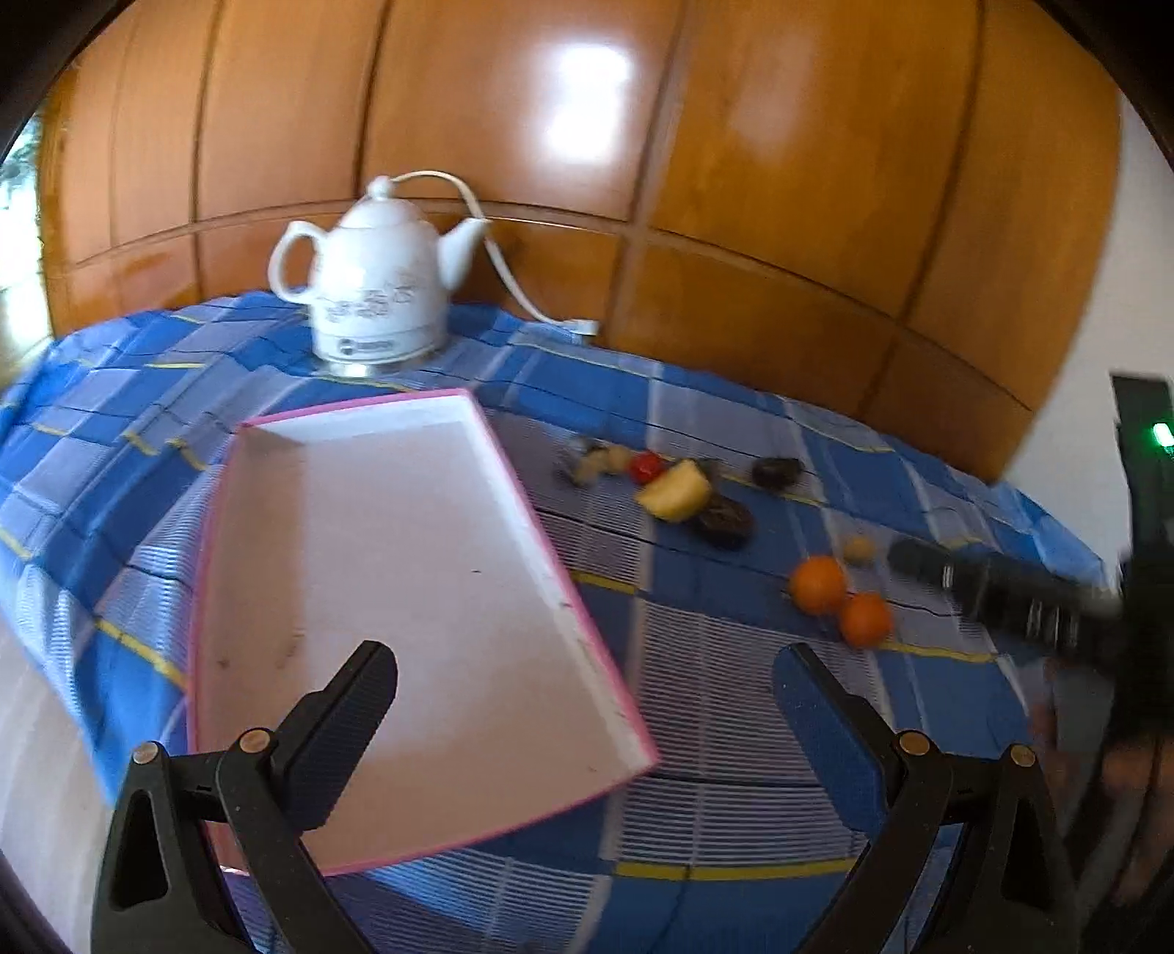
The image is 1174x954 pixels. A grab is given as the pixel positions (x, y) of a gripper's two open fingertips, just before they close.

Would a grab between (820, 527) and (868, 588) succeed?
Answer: No

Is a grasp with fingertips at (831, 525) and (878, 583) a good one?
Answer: Yes

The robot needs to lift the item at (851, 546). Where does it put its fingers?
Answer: [[833, 526], [880, 580]]

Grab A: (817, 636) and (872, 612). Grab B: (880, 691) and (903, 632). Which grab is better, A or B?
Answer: A

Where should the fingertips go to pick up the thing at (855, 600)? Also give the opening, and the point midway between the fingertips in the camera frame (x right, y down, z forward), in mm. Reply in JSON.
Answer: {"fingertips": [[826, 646], [854, 590]], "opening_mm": 70, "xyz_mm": [177, 71, 268]}

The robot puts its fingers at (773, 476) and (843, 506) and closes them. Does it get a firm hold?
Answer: No

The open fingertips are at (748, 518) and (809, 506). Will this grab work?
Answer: No

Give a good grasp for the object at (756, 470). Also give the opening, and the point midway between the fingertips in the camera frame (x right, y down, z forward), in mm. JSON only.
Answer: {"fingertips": [[732, 471], [812, 495]], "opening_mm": 82, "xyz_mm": [167, -25, 371]}

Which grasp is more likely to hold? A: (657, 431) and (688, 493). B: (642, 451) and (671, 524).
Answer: B

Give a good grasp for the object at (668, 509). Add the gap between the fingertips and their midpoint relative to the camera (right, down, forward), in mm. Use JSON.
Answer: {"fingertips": [[541, 454], [626, 482]], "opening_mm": 66, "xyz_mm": [0, -32, 330]}

